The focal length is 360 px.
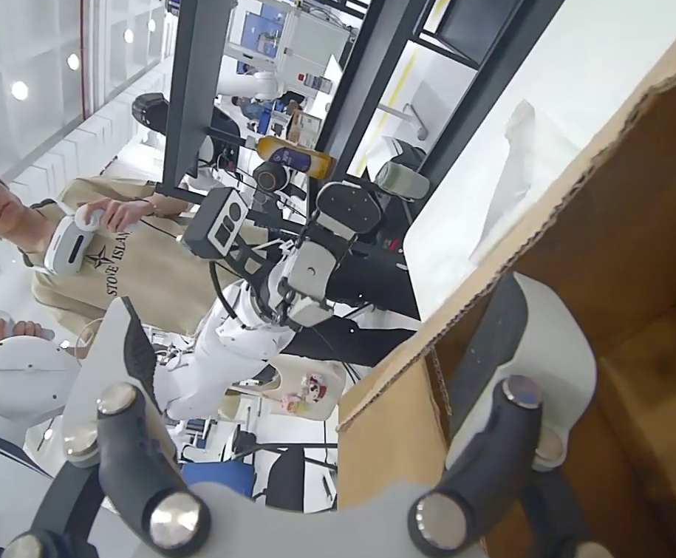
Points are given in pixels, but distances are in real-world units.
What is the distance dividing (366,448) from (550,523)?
21.6 centimetres

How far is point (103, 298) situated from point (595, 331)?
3.254 feet

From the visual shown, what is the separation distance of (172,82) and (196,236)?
44.4 cm

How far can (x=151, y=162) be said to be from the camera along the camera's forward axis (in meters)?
4.568

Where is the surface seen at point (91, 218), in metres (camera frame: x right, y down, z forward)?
(-0.583, -0.134, 0.804)

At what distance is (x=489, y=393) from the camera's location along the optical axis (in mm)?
77

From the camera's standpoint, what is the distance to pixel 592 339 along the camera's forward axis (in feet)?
0.880

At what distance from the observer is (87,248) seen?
33.22 inches

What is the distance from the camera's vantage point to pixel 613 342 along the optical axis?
10.86 inches

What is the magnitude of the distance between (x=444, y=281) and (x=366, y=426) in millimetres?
308

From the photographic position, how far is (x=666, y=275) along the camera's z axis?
21.9cm

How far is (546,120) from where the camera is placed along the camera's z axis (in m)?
0.413

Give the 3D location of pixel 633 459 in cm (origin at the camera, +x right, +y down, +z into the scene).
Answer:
(20.5, 12.7, 24.7)

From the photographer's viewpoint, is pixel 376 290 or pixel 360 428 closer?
pixel 360 428

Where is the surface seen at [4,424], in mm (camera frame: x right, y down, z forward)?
(-413, 183, 416)

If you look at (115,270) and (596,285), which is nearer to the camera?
(596,285)

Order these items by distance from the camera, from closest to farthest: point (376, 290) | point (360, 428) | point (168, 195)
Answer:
1. point (360, 428)
2. point (168, 195)
3. point (376, 290)

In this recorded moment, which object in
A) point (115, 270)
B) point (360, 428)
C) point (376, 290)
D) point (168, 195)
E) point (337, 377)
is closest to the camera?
point (360, 428)

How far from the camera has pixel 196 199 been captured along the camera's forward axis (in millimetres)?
737

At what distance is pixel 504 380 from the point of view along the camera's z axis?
0.075 meters

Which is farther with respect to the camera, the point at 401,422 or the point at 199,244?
the point at 199,244

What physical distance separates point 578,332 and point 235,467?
179.7 centimetres

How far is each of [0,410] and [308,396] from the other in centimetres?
97.7
